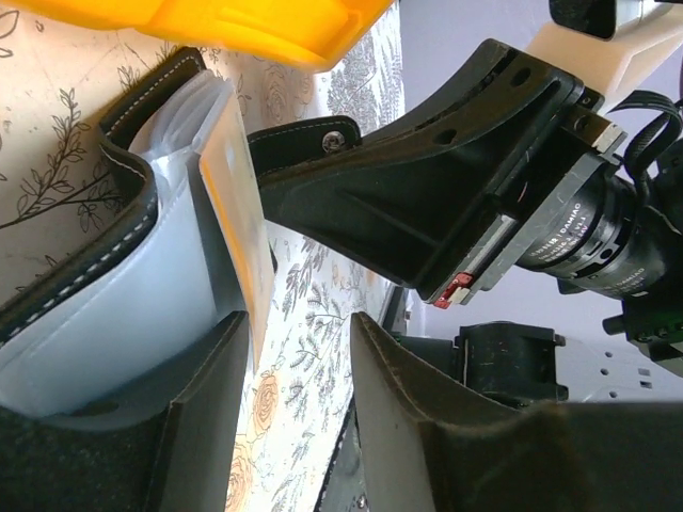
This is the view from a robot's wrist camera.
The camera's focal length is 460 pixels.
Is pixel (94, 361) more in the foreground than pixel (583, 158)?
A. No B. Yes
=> B
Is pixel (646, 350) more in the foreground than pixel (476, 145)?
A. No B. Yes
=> A
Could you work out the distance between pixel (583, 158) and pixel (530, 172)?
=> 19 mm
